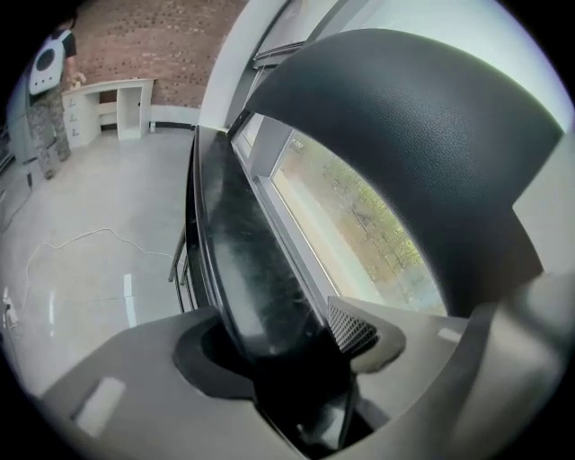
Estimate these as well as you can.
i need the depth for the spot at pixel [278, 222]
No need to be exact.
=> 53 centimetres
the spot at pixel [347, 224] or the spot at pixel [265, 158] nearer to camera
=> the spot at pixel [347, 224]
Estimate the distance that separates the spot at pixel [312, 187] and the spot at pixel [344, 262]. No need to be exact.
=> 32 centimetres
